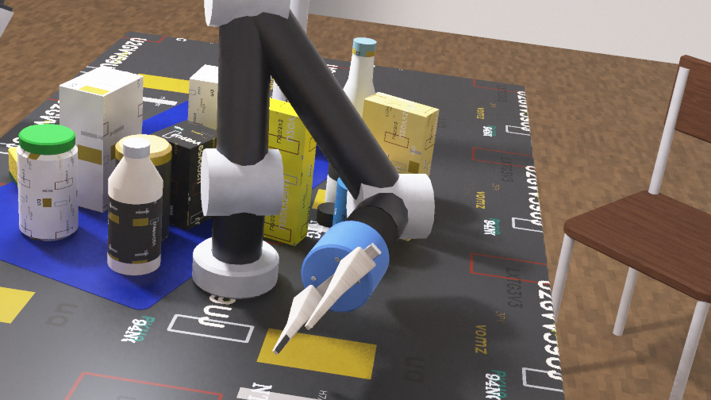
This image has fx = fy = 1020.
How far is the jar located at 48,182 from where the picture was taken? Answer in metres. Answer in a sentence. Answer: By my estimate, the jar located at 48,182 is 1.2 meters from the camera.
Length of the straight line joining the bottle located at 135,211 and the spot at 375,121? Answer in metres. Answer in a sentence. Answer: The real-world distance between the bottle located at 135,211 and the spot at 375,121 is approximately 0.3 meters.
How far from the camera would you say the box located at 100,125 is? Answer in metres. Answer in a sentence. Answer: From the lens, the box located at 100,125 is about 1.3 meters away.
